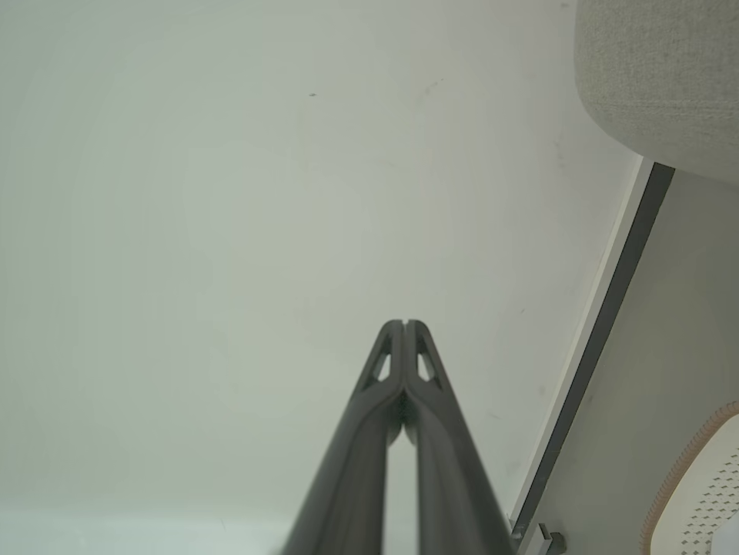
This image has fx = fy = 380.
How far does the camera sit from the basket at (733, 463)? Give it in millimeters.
349 mm

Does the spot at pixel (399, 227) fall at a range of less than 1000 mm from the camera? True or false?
true

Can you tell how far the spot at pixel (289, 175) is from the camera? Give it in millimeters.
616 mm

